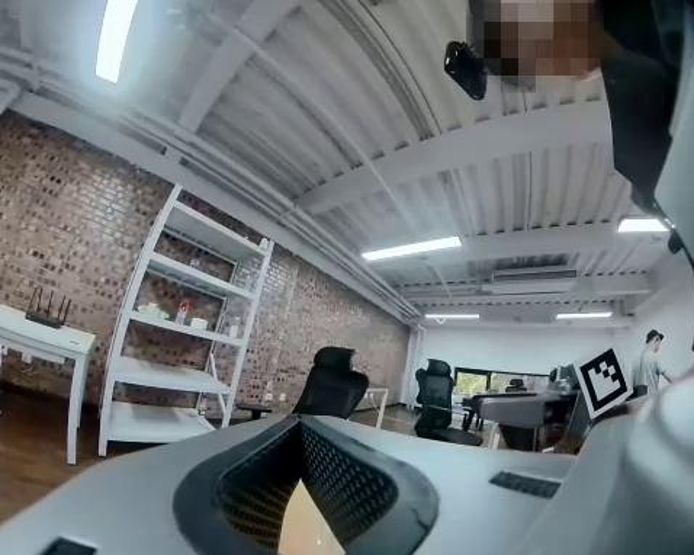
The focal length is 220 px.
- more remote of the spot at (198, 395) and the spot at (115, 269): The spot at (198, 395).
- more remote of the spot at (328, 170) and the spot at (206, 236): The spot at (328, 170).
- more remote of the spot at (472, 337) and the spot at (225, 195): The spot at (472, 337).
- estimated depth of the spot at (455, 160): 5.5ft.
